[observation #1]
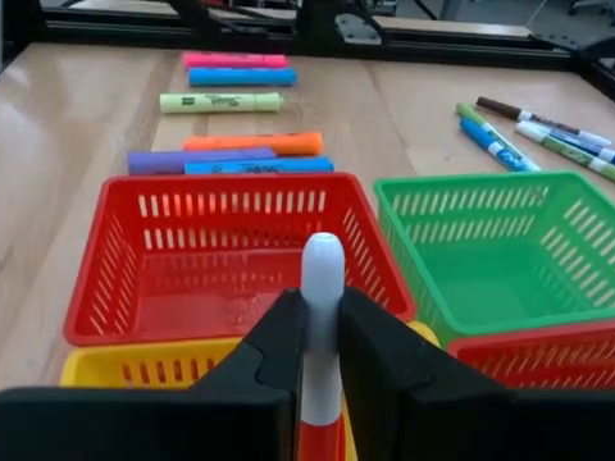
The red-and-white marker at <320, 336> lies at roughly 0.099 metres from the camera.
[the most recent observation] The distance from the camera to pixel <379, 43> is 0.542 metres.
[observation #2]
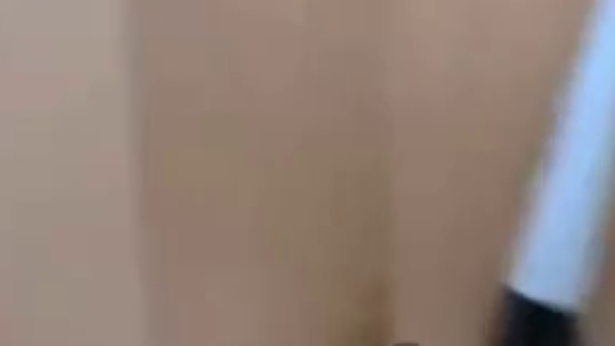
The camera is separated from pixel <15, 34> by 0.155 metres.
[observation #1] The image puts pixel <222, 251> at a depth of 0.277 metres.
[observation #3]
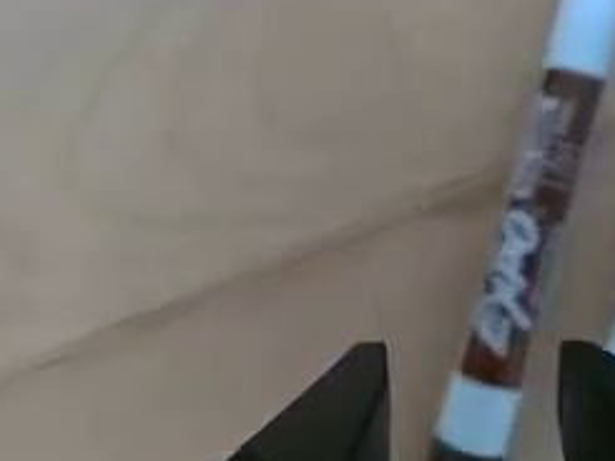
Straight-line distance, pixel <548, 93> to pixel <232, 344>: 0.058 metres.
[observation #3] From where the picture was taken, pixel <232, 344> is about 0.119 metres away.
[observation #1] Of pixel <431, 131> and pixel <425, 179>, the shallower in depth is pixel <425, 179>.
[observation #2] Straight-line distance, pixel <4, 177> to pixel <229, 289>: 0.048 metres.
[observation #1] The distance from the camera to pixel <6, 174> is 0.307 metres.
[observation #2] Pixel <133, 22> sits 0.147 metres from the camera.
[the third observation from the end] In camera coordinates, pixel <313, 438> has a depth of 0.108 metres.
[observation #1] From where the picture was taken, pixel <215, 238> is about 0.273 metres away.
